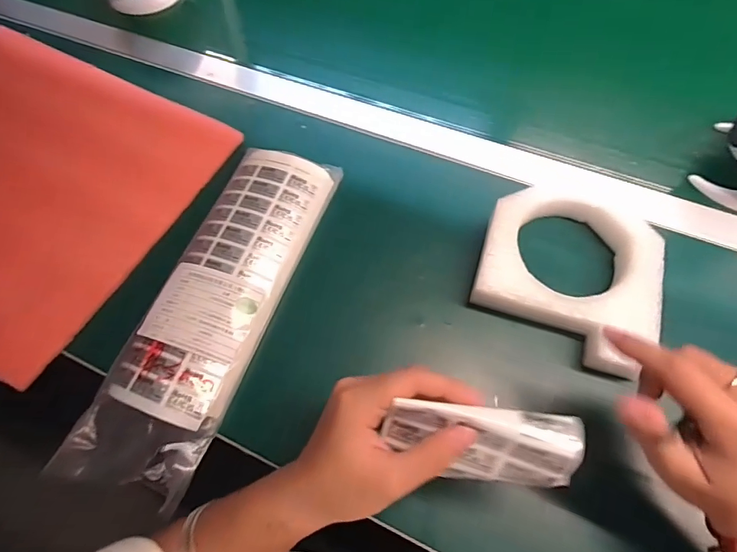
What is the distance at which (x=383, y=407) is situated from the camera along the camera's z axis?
0.818ft

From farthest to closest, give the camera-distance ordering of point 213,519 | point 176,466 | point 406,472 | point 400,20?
point 400,20 → point 176,466 → point 213,519 → point 406,472

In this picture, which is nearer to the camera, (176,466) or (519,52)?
(176,466)

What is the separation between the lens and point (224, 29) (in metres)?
1.093

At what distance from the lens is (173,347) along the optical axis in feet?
1.202

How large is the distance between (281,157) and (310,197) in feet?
0.201

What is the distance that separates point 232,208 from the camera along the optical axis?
42.8cm

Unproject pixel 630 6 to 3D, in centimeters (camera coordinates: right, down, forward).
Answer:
(41.2, -42.5, 67.0)

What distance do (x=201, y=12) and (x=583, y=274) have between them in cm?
109.9

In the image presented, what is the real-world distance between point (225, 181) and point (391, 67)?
1.720ft

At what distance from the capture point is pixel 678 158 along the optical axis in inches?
30.50

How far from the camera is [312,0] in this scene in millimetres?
874

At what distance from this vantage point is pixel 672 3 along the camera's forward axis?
0.656 metres

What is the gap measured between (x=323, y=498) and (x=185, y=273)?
0.794 ft

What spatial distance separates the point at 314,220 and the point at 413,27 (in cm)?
53.0

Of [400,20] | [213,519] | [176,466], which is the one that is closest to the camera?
[213,519]

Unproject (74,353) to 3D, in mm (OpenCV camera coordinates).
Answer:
(-278, 73, 407)

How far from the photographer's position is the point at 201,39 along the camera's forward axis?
107.8 centimetres

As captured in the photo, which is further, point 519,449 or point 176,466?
point 176,466

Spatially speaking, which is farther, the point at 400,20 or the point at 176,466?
the point at 400,20

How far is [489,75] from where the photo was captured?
0.770 m

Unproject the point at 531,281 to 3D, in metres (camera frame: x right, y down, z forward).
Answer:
(0.141, 0.004, 0.374)

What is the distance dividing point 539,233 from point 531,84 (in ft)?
1.575
